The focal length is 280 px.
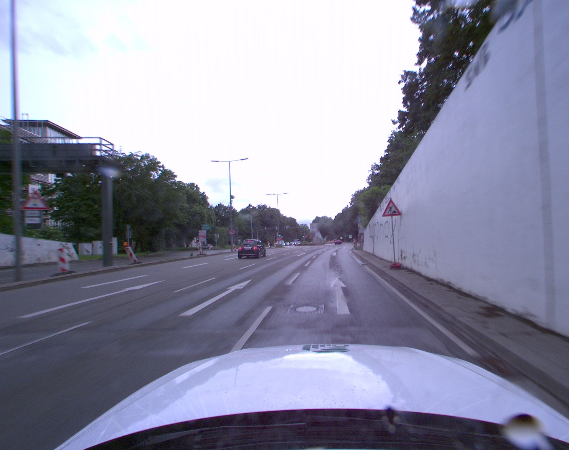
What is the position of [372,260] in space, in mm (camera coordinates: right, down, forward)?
(5115, 2002, 15546)

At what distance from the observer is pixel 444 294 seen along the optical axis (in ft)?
19.5

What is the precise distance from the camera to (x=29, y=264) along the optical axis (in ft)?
84.5

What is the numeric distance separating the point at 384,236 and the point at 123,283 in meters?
12.5

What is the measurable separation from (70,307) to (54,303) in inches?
32.6

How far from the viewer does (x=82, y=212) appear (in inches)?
1470

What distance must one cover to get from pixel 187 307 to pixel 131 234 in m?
39.9

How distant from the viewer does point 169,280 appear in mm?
11095

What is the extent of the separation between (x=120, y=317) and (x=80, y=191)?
38.8m

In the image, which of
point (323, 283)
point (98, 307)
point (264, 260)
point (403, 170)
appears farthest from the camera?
point (264, 260)

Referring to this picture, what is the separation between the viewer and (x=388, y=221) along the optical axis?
14.5 meters

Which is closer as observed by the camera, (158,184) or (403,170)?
(403,170)

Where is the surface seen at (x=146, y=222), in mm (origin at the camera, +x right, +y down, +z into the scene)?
(-18945, -264, 43137)

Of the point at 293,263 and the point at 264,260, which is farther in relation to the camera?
the point at 264,260

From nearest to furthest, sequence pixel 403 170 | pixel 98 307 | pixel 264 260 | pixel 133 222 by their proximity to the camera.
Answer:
pixel 98 307 → pixel 403 170 → pixel 264 260 → pixel 133 222

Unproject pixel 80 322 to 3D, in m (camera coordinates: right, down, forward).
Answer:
(-3.75, 1.82, 5.83)

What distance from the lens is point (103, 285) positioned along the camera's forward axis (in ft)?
34.2

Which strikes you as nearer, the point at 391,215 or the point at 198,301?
the point at 198,301

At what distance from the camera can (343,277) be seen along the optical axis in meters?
10.5

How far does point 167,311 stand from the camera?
635cm

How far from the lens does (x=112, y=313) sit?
643 cm

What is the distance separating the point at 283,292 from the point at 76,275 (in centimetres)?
982

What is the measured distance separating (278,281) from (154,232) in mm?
43375
